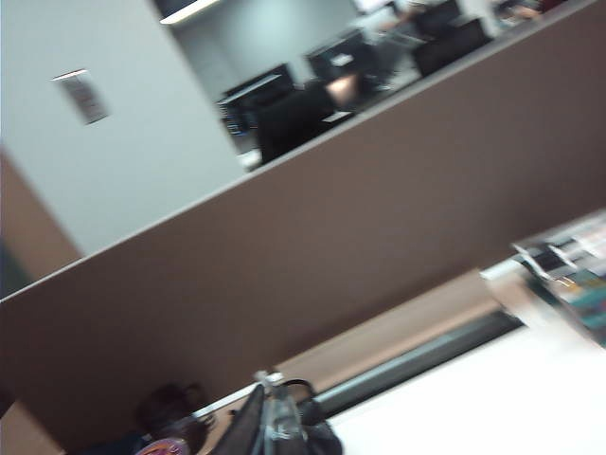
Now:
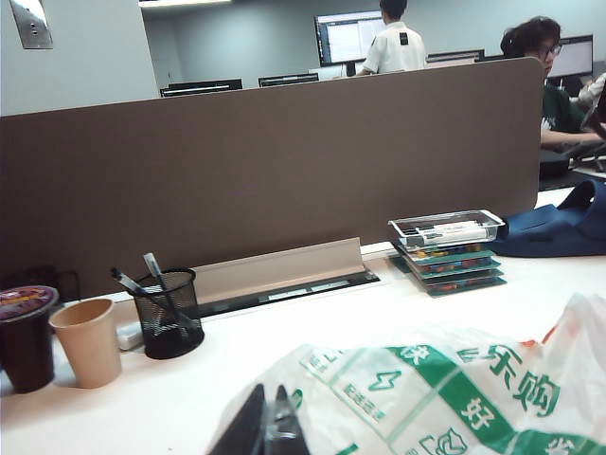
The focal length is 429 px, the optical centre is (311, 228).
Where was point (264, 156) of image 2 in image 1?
[347, 215]
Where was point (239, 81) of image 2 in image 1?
[285, 65]
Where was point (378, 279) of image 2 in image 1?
[522, 323]
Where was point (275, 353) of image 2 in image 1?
out of view
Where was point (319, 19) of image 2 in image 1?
out of view
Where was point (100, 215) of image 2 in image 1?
[203, 326]
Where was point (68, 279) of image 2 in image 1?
[193, 394]
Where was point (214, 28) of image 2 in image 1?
[246, 18]
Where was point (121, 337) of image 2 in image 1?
out of view
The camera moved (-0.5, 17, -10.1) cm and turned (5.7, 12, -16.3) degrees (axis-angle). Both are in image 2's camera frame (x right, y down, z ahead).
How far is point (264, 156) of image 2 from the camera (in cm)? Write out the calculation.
In image 1: (347, 215)
Lens distortion: small
With the camera's turn undone = (347, 215) rotated by (-5.7, -12, 16.3) degrees = (254, 255)
Shift in y = 255 − 156 = 99 px
Pixels from centre = 255 − 228 = 27 px
Depth = (focal length × move down − pixels from centre × move ahead) ÷ shift = (429 × 17 − 27 × (-10.1)) ÷ 99 = (7293 − (-272.7)) ÷ 99 = 7565.7 ÷ 99 = 76.4 cm
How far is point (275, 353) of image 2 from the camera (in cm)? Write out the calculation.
In image 1: out of view, so can't triangulate
Depth ≈ 56.6 cm
